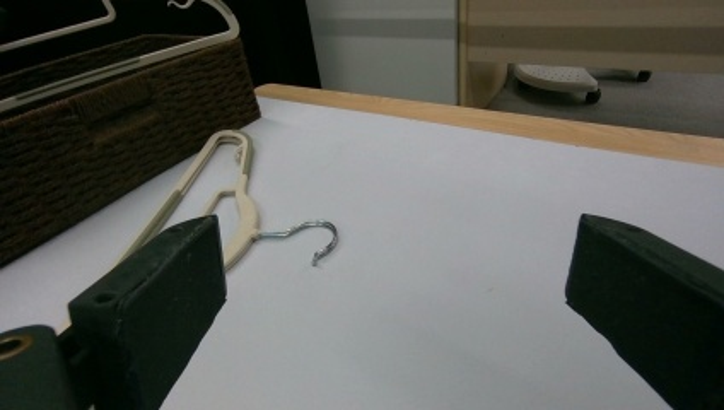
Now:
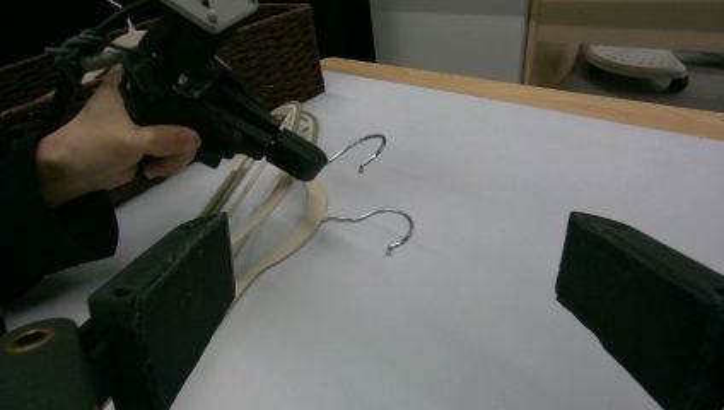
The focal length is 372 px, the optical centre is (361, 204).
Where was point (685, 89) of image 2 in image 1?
[599, 101]
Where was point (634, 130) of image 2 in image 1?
[527, 141]
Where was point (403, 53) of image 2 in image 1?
[348, 78]
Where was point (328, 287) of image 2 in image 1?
[258, 299]
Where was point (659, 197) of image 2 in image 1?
[543, 196]
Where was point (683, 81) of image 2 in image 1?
[596, 93]
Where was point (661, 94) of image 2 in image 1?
[580, 106]
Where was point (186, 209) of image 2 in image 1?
[122, 237]
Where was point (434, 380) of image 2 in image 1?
[349, 369]
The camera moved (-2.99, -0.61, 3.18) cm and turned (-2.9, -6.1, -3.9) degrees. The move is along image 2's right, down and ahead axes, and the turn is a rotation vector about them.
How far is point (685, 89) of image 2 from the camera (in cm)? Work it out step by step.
In image 1: (599, 101)
Lens distortion: small
With the camera's turn undone = (599, 101) rotated by (2.9, 6.1, 3.9) degrees = (671, 91)
Parallax in x = 671 - 685 = -14 px
Pixels from centre = 671 - 361 = 310 px
Depth = (focal length · move right - pixels from centre · move ahead) / parallax = (372 · (-2.99) - 310 · 3.18) / (-14) = (-1112.28 - 985.8) / (-14) = -2098.08 / (-14) = 149.9 cm
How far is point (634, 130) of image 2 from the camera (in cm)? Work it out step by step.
In image 1: (527, 141)
Lens distortion: small
With the camera's turn undone = (527, 141) rotated by (2.9, 6.1, 3.9) degrees = (584, 131)
Parallax in x = 584 - 634 = -50 px
Pixels from centre = 584 - 361 = 223 px
Depth = (focal length · move right - pixels from centre · move ahead) / parallax = (372 · (-2.99) - 223 · 3.18) / (-50) = (-1112.28 - 709.14) / (-50) = -1821.42 / (-50) = 36.4 cm
